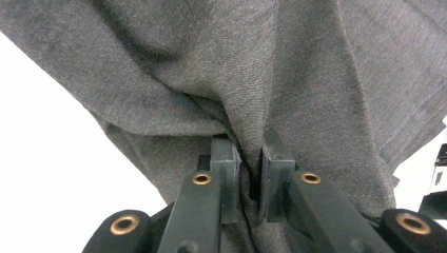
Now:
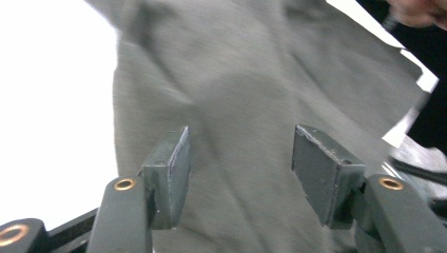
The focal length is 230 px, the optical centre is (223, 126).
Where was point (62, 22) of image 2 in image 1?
out of view
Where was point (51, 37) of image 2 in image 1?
out of view
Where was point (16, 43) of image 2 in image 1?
out of view
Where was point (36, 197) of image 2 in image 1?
out of view
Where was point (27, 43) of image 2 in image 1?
out of view
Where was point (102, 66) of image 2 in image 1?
out of view
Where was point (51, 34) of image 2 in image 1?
out of view
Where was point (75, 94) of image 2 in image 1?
out of view
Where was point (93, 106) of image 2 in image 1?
out of view
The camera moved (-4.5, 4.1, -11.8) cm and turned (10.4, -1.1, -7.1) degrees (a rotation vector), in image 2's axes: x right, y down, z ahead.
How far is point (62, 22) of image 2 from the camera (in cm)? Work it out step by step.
Match in image 1: out of view, so can't triangulate
Depth by eye ≈ 21.2 cm
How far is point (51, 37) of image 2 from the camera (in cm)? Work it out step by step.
Match in image 1: out of view, so can't triangulate
Depth by eye ≈ 20.4 cm
